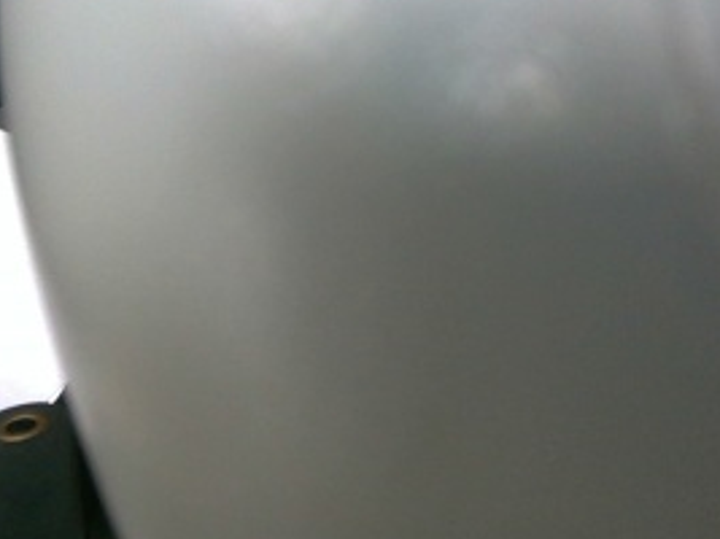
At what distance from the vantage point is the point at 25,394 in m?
0.27

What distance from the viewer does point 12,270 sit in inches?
12.50

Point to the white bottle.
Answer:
(451, 295)

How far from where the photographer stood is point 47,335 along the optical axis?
11.48 inches

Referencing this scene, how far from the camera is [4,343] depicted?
285 millimetres
